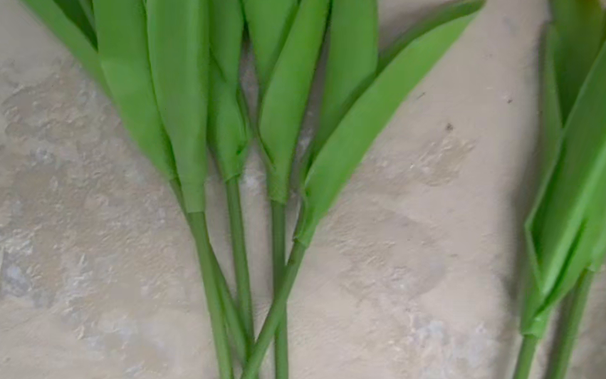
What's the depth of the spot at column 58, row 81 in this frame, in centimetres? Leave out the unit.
19.0

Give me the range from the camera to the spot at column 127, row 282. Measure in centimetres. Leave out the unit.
17.7

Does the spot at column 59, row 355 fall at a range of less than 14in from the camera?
Yep

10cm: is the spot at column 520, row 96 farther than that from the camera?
Yep

